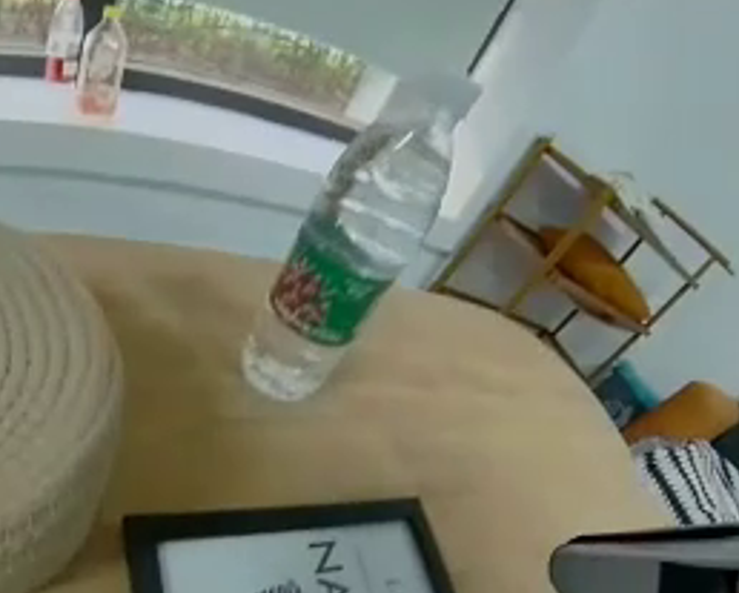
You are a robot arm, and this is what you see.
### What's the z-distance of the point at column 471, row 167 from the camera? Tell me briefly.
138.4 centimetres from the camera.

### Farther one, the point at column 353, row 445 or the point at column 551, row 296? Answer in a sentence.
The point at column 551, row 296 is further away.

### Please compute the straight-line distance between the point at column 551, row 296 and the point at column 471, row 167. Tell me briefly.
74.8 centimetres

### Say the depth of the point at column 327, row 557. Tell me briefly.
Approximately 22.6 centimetres.

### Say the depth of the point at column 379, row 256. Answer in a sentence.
I'd estimate 25.7 centimetres.

